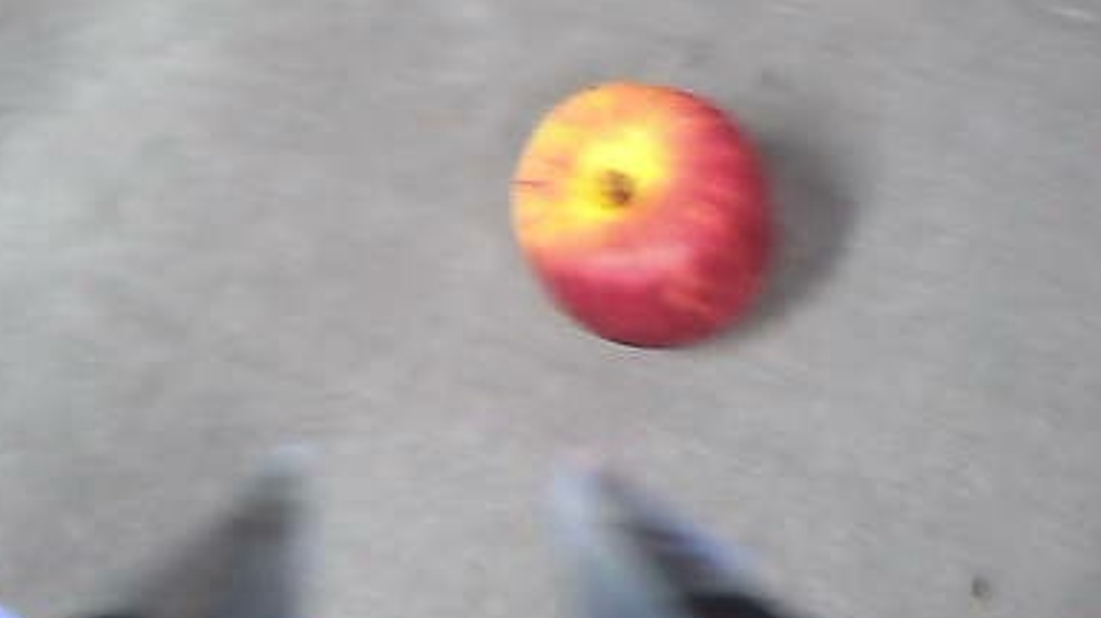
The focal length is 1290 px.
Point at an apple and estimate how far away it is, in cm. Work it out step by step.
Position in the image: (642, 225)
Endpoints: (642, 84), (642, 343)
Size in the image = 343 - 84 = 259 px
Actual size ≈ 7.0 cm
Depth = focal length × actual size / size in the image = 1290 × 7.0 / 259 = 34.9 cm
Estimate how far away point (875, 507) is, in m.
0.349
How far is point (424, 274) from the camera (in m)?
0.421
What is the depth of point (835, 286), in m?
0.379
